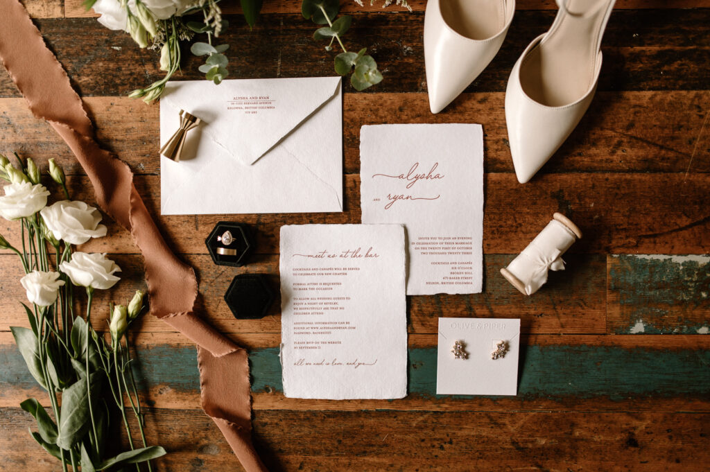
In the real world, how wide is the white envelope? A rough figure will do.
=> I'd put it at 18 centimetres.
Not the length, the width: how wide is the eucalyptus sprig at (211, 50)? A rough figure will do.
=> The eucalyptus sprig at (211, 50): about 4 centimetres.
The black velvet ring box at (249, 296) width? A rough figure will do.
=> I'd estimate 5 centimetres.
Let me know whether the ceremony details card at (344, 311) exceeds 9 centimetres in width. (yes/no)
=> Yes.
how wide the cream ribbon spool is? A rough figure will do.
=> The cream ribbon spool: about 4 centimetres.
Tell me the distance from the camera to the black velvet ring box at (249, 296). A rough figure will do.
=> 48 centimetres or so.
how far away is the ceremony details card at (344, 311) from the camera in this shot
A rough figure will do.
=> Roughly 50 centimetres.
